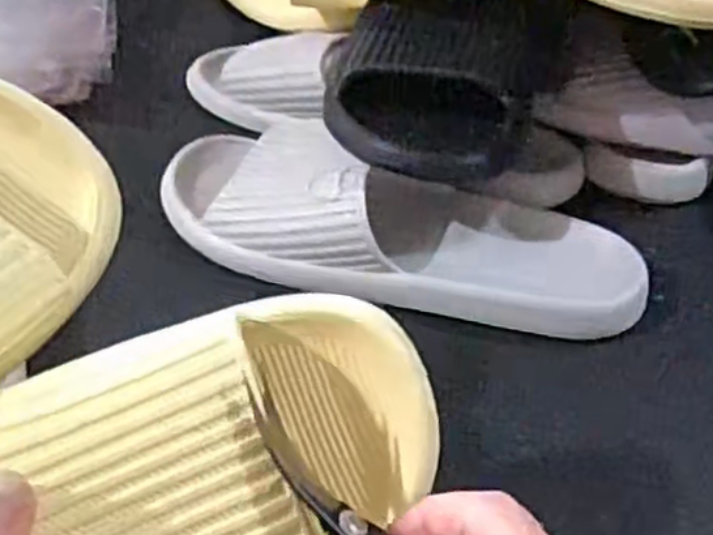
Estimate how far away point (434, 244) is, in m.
0.457
